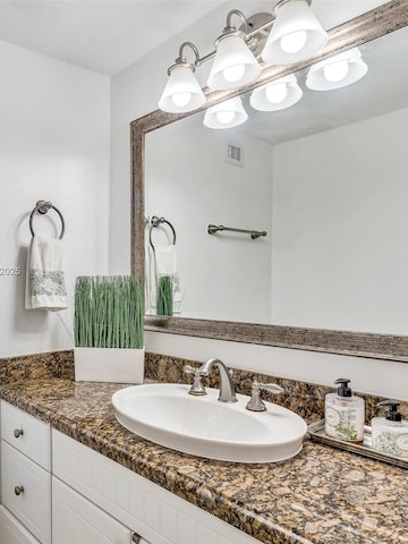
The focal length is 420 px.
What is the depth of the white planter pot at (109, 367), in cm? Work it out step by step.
Edges: (74, 364), (144, 366)
Actual size ≈ 28.3 cm
Size in pixels = sqrt((144 - 74)^2 + (366 - 364)^2) = 70 px
Distance = focal length * actual size / size in pixels = 420 * 28.3 / 70 = 169.8 cm
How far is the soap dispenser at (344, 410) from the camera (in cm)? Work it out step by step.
Edges: (344, 378), (344, 440)
Actual size ≈ 15.7 cm
Size in pixels = 440 - 378 = 62 px
Distance = focal length * actual size / size in pixels = 420 * 15.7 / 62 = 106.4 cm
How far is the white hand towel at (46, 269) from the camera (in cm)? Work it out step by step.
Edges: (48, 238), (46, 309)
Actual size ≈ 29.7 cm
Size in pixels = sqrt((48 - 46)^2 + (309 - 238)^2) = 71 px
Distance = focal length * actual size / size in pixels = 420 * 29.7 / 71 = 175.7 cm
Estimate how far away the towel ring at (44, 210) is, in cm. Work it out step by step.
Edges: (37, 200), (60, 240)
Actual size ≈ 19.9 cm
Size in pixels = sqrt((60 - 37)^2 + (240 - 200)^2) = 46 px
Distance = focal length * actual size / size in pixels = 420 * 19.9 / 46 = 181.7 cm
